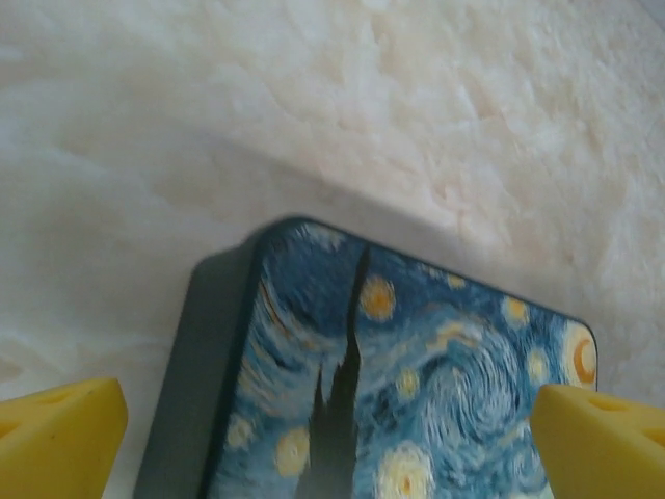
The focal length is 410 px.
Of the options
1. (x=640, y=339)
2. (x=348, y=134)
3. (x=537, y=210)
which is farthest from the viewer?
(x=640, y=339)

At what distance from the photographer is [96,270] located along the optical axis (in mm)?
149

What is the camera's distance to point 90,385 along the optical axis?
0.279 feet

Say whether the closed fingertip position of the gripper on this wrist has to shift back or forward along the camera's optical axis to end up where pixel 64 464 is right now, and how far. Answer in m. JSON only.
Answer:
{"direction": "back", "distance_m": 0.019}

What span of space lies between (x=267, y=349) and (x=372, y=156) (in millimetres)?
155

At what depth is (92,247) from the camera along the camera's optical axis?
15.0cm

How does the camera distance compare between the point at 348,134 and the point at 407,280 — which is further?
the point at 348,134

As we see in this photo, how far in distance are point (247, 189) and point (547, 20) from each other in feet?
1.105

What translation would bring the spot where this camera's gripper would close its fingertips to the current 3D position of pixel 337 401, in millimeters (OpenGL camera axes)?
(2, -5, -15)

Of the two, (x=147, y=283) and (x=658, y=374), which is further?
(x=658, y=374)

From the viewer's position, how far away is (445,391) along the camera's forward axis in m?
0.132

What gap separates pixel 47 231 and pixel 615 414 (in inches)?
6.71

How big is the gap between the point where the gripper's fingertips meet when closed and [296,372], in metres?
0.013

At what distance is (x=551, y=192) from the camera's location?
32.6 centimetres

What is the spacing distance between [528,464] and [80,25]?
23.8 centimetres

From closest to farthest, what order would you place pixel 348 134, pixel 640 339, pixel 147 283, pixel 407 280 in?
pixel 407 280 → pixel 147 283 → pixel 348 134 → pixel 640 339

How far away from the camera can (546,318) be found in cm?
16.9

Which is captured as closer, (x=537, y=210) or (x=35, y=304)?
(x=35, y=304)

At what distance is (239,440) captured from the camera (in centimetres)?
9.4

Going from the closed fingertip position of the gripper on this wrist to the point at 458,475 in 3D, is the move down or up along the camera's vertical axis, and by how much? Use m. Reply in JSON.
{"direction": "down", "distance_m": 0.037}

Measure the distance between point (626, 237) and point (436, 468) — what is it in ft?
1.239

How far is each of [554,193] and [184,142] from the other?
290mm

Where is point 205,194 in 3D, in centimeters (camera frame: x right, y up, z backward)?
(-5.2, 2.5, -17.5)

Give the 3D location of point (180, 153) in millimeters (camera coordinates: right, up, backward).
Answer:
(-61, 42, -171)

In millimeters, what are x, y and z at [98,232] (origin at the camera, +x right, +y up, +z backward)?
(-85, 8, -151)

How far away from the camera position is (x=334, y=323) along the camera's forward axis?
11.1cm

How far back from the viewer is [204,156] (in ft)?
0.579
